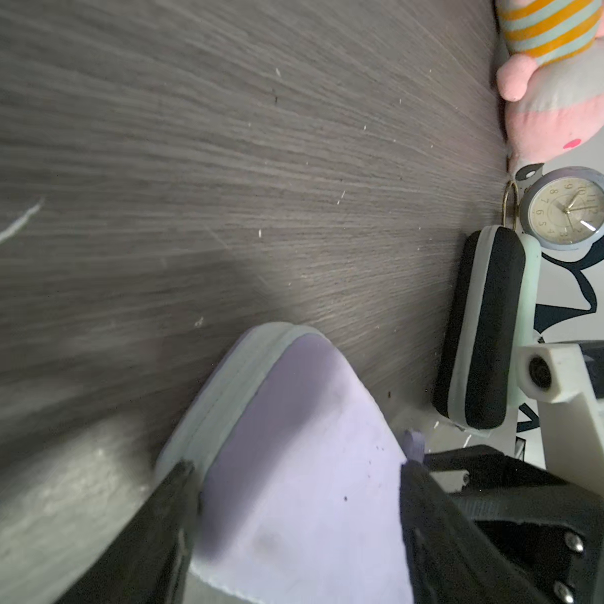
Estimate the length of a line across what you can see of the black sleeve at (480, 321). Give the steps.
Actual size ≈ 16.3 cm
Edge pixels: (467, 424), (492, 227)
Size in the image = √((492 - 467)² + (424 - 227)²) = 199 px
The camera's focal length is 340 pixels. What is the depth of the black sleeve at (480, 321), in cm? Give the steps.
Distance from the camera = focal length × actual size / size in the image = 340 × 16.3 / 199 = 27.8 cm
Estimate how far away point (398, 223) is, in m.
0.22
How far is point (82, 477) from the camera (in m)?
0.10
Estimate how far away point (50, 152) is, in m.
0.09
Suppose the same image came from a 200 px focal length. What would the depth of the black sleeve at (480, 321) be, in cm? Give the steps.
Distance from the camera = focal length × actual size / size in the image = 200 × 16.3 / 199 = 16.4 cm
